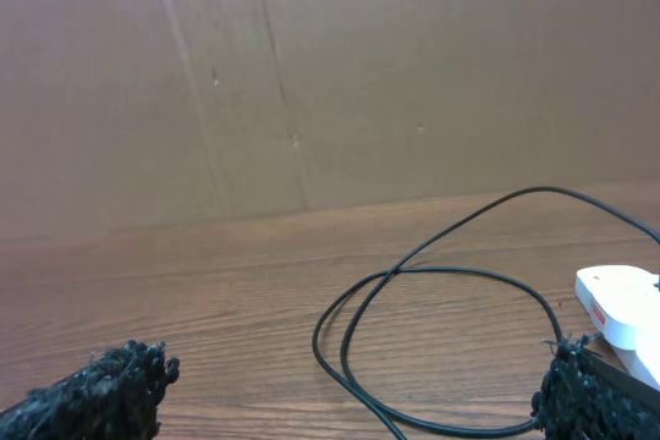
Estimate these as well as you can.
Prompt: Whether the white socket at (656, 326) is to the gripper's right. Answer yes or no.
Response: Yes

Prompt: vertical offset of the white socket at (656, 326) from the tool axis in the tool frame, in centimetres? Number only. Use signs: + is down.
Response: 10.6

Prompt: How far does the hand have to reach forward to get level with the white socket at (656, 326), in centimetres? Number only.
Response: 14.1

